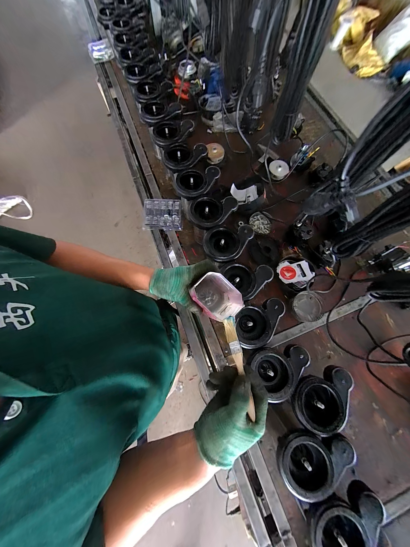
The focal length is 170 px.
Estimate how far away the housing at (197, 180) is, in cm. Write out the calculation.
Edge pixels: (175, 190), (220, 172)
Real span ≈ 17.5 cm
Span in pixels = sqrt((220 - 175)^2 + (190 - 172)^2) = 48 px
Distance from the camera = focal length * real span / span in pixels = 170 * 17.5 / 48 = 62.0 cm
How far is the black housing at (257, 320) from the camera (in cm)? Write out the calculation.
Edge pixels: (264, 301), (264, 346)
Real span ≈ 12.4 cm
Span in pixels = 346 - 301 = 45 px
Distance from the camera = focal length * real span / span in pixels = 170 * 12.4 / 45 = 46.8 cm
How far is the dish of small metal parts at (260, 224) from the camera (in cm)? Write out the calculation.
Edge pixels: (248, 223), (271, 223)
Real span ≈ 10.1 cm
Span in pixels = 271 - 248 = 23 px
Distance from the camera = focal length * real span / span in pixels = 170 * 10.1 / 23 = 74.7 cm
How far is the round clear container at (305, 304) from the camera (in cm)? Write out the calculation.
Edge pixels: (306, 290), (306, 322)
Real span ≈ 11.8 cm
Span in pixels = 322 - 290 = 32 px
Distance from the camera = focal length * real span / span in pixels = 170 * 11.8 / 32 = 62.7 cm
